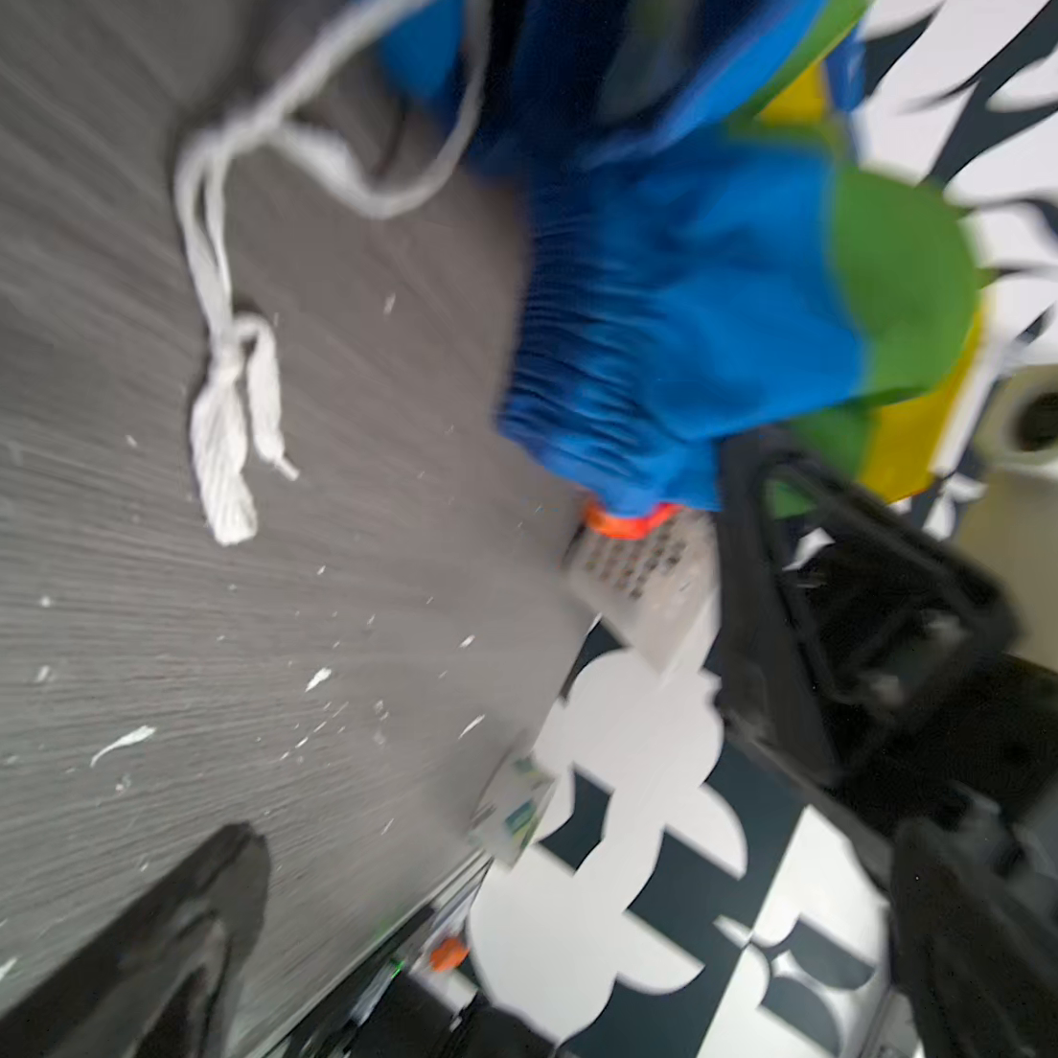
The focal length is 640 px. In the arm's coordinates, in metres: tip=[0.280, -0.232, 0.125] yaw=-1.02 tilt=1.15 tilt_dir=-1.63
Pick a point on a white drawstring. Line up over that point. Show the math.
White drawstring: pixel (241, 122)
Spot straight below the gripper: (51, 539)
Gap right in the image ≈ 0.071 m
Gap up in the image ≈ 0.040 m
Image right, in the arm's axes = (cos(yaw), sin(yaw)) = (cos(-1.02), sin(-1.02)) = (0.523, -0.852)
Image up, in the arm's axes = (-sin(yaw), cos(yaw)) = (0.852, 0.523)
Move = gap right × image right + gap up × image up = 0.071 × (0.523, -0.852) + 0.040 × (0.852, 0.523) = (0.071, -0.040) m
New position = tip + move = (0.280, -0.232) + (0.071, -0.040) = (0.351, -0.272) m
Length of the move = √(0.071² + (-0.040)²) = 0.081 m
Lined up already (within 0.02 m)? 0.081 ≥ 0.02, so no
